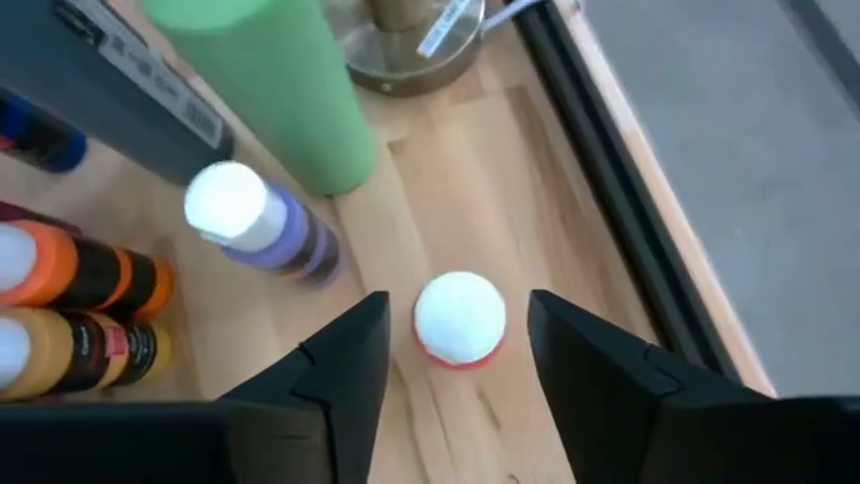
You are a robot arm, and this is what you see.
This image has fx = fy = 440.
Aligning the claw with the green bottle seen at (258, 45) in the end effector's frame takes 0.059m to the left and 0.064m up.
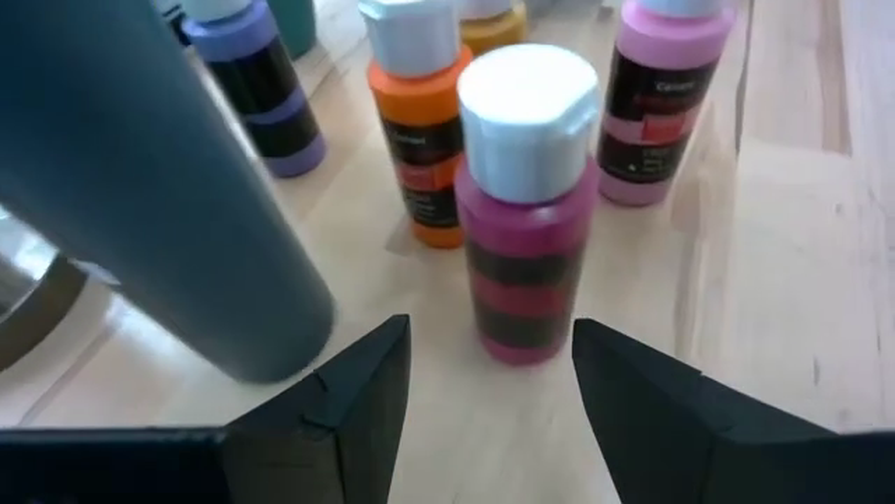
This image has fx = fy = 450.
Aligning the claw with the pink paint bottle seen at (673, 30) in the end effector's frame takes 0.056m to the right and 0.073m up.
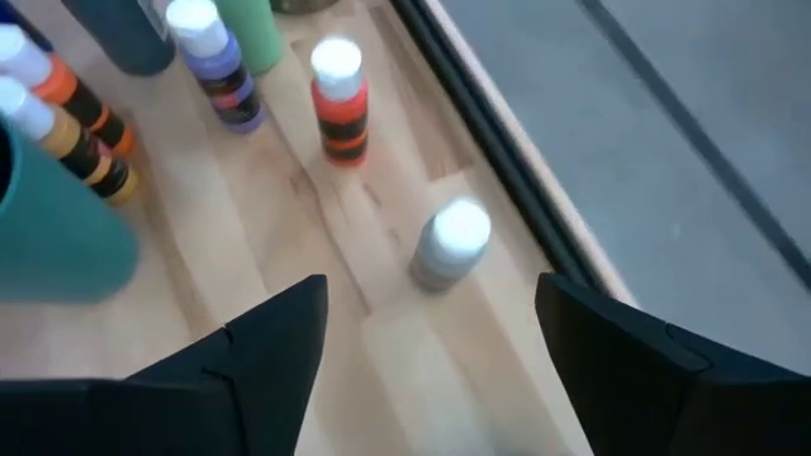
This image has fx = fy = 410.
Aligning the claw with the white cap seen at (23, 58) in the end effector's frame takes 0.206m to the left and 0.061m up.
